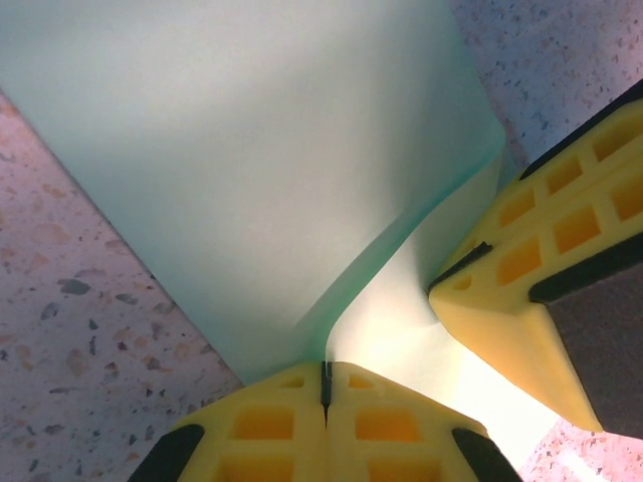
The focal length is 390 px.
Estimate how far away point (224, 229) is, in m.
0.083
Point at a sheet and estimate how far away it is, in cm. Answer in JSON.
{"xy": [251, 151], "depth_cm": 8.3}
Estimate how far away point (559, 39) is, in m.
0.115
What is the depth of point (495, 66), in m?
0.107
